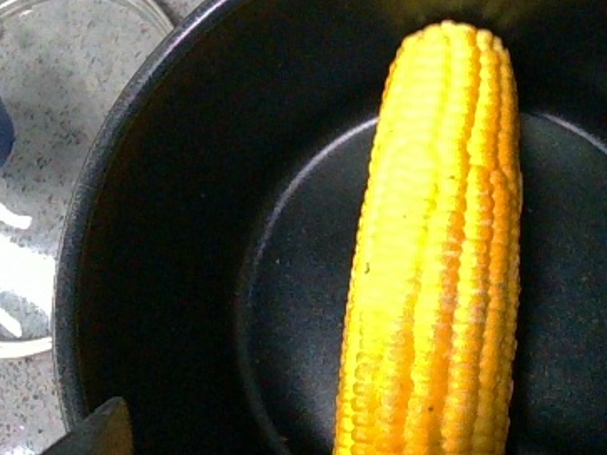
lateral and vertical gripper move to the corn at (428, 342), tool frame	2 cm right, 4 cm down
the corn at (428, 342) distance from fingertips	8 cm
